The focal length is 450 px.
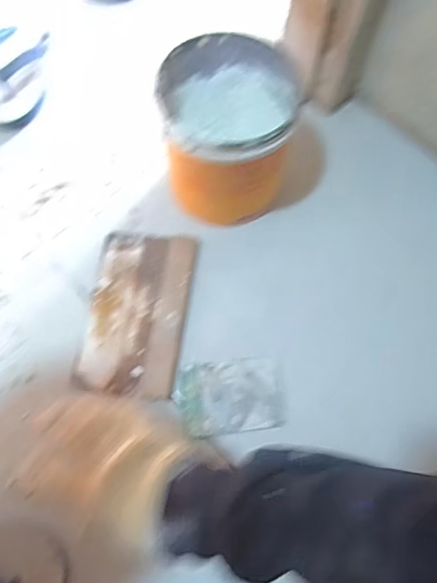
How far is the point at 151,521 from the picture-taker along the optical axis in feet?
1.038

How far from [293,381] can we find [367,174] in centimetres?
31.4

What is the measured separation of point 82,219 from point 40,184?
8.2cm

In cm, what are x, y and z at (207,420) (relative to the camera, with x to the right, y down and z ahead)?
(-1.2, 14.2, 49.3)

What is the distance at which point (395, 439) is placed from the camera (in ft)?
1.606

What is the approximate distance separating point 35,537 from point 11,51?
60.8cm

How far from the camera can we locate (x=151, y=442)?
351 millimetres

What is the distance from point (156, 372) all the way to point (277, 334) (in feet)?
0.548

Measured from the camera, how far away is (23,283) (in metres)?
0.553

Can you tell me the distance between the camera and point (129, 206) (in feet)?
1.971

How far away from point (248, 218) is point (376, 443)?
1.047 feet

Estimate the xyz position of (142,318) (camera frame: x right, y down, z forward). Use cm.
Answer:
(-9.0, 3.3, 53.1)

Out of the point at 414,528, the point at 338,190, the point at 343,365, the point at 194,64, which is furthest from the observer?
the point at 338,190

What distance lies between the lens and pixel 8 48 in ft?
2.021

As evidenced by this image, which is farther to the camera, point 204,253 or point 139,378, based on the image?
point 204,253

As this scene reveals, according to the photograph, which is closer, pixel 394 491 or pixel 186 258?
pixel 394 491

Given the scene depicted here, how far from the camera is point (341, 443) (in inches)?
19.53

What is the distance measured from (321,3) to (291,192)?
0.717ft

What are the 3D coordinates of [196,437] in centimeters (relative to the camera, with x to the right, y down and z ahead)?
(-2.4, 15.9, 48.6)

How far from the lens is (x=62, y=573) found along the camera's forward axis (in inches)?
17.31

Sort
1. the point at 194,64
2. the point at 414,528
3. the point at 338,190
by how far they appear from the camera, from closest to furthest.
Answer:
the point at 414,528 → the point at 194,64 → the point at 338,190

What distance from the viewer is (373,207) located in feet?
2.039
